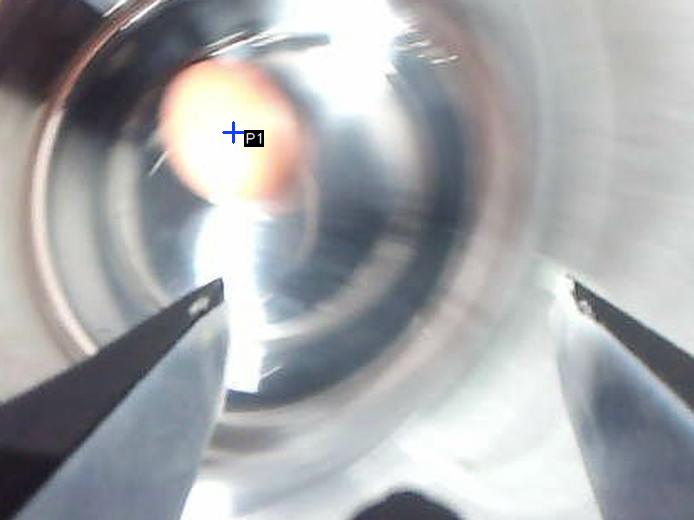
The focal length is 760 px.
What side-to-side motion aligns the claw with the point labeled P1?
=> 2.3in left
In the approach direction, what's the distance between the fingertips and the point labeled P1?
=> about 5.6in
